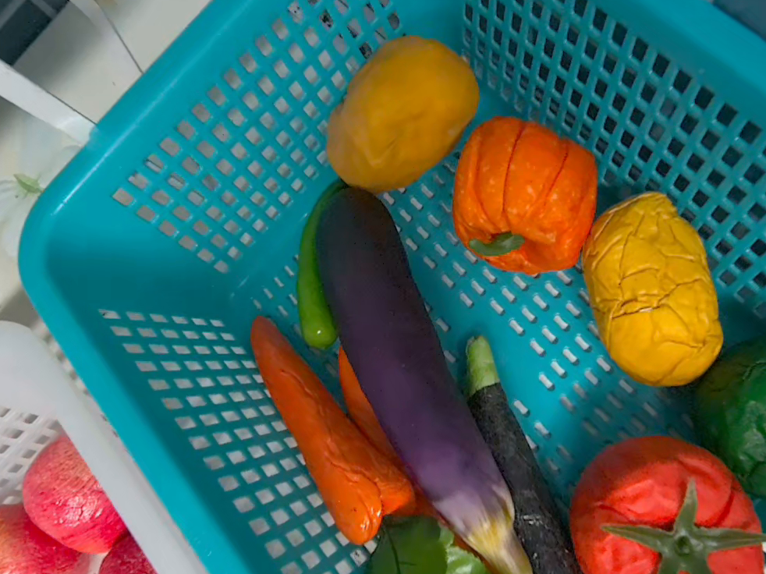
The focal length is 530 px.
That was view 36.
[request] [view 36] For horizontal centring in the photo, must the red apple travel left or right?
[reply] right
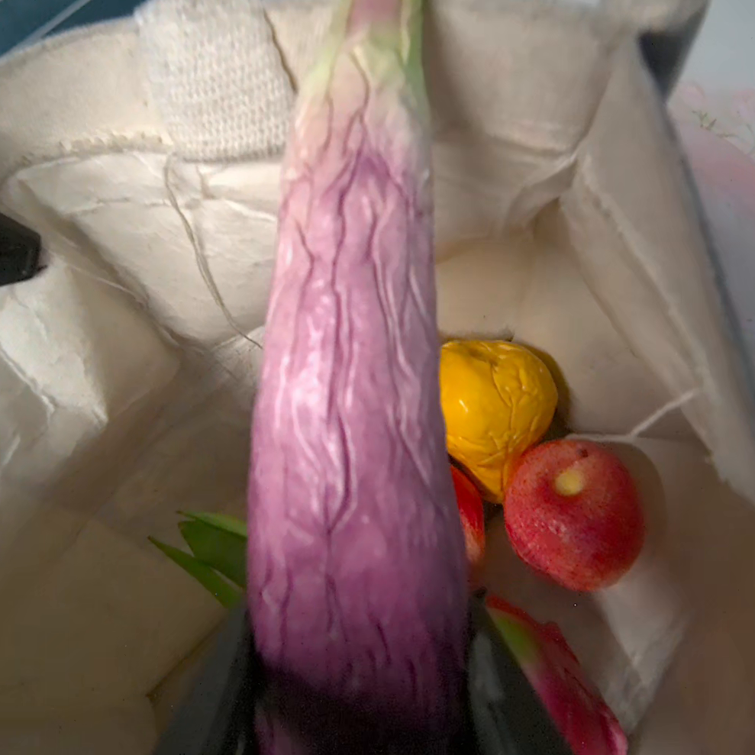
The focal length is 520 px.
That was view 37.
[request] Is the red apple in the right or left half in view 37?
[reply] right
